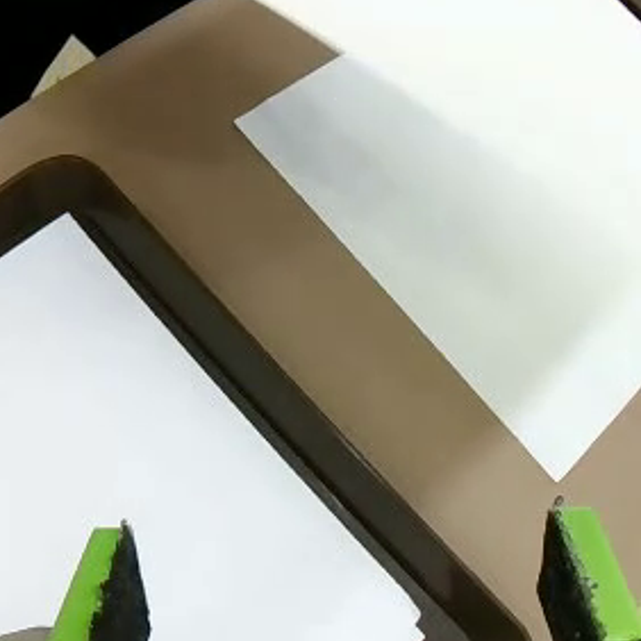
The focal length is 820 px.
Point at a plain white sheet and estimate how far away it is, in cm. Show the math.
Pixel: (551, 319)
Edges: (335, 62), (632, 394)
Size in the image = √((632 − 335)² + (394 − 62)²) = 445 px
Physical size ≈ 29.4 cm
Distance from the camera = focal length × physical size ÷ size in the image = 820 × 29.4 ÷ 445 = 54.2 cm
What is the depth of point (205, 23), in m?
0.524
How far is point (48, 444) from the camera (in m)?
0.408
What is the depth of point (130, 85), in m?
0.495
